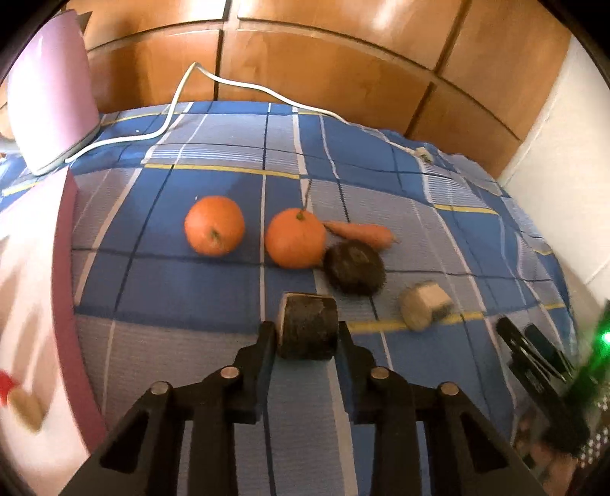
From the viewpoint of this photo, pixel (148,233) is 148 millimeters away.
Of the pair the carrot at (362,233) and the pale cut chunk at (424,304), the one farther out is the carrot.
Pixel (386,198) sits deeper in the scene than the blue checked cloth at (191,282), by 107 millimeters.
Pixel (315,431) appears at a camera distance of 103 millimeters.
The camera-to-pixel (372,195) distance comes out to 240 millimeters.
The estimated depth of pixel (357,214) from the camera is 215 millimeters.
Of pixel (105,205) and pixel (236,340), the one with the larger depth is pixel (105,205).
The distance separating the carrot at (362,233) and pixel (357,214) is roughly 38 millimeters.
